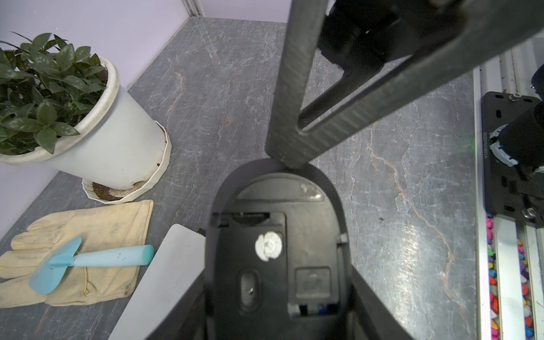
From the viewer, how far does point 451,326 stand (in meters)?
0.205

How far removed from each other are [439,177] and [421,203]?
48 mm

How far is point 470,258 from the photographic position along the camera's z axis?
22.7 centimetres

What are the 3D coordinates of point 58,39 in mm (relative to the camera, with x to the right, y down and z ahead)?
(-247, -137, 218)

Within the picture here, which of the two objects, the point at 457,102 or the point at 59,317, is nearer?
the point at 59,317

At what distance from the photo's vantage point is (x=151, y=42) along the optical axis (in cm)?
51.8

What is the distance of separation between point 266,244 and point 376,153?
289 mm

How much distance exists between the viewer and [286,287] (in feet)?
0.223

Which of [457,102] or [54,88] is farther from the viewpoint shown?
[457,102]

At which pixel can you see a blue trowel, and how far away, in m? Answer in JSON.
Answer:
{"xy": [88, 260], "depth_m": 0.266}

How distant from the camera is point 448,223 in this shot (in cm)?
24.6

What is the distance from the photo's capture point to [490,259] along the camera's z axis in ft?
0.748

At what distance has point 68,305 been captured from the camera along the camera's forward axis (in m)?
0.270

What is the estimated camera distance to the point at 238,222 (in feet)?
0.232

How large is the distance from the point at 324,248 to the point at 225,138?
319 mm

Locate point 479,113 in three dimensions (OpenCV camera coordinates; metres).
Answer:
(0.328, -0.082, 0.306)

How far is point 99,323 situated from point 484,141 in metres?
0.598

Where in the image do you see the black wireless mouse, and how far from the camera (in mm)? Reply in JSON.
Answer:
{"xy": [276, 235], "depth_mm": 69}
